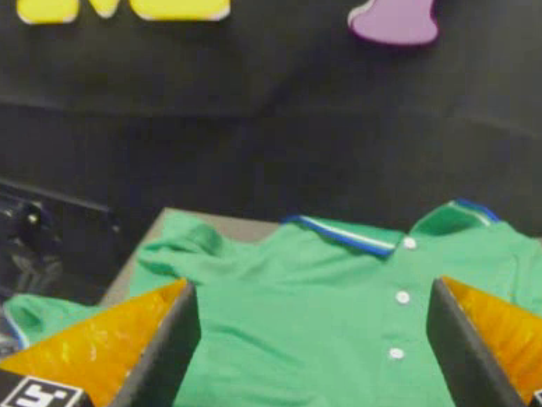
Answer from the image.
Which is further off, pixel 302,81 or the green polo shirt at 309,386? Reply in plain English. I'd go with pixel 302,81.
What's farther from the viewpoint: pixel 17,258 or pixel 422,206? Reply in plain English. Probably pixel 422,206.
Who's closer to the camera, pixel 263,120 or pixel 270,341? Reply in plain English. pixel 270,341
